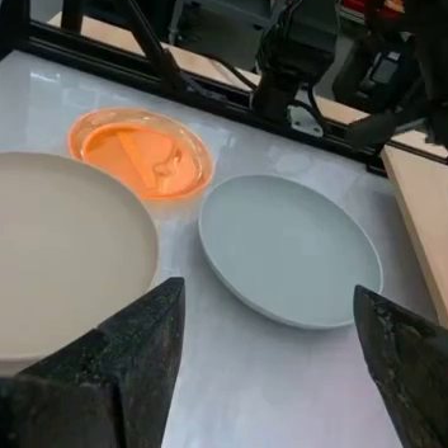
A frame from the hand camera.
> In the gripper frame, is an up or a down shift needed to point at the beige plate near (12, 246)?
down
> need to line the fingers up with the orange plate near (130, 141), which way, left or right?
left
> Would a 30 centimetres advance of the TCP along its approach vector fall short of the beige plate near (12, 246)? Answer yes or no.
no
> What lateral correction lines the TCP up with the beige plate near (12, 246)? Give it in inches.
left by 6.9 inches
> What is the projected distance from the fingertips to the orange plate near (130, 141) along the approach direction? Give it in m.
0.371 metres
